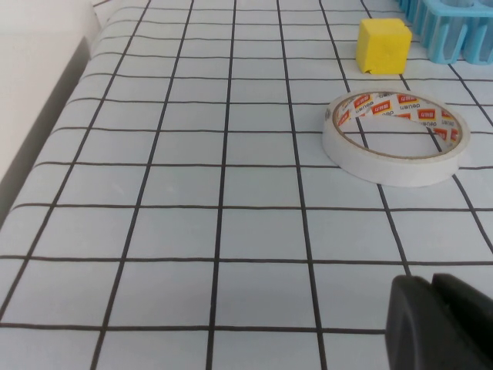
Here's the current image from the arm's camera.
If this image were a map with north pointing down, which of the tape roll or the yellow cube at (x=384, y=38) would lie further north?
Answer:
the tape roll
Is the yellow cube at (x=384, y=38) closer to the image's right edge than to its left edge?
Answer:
yes
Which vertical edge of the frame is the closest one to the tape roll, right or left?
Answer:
right
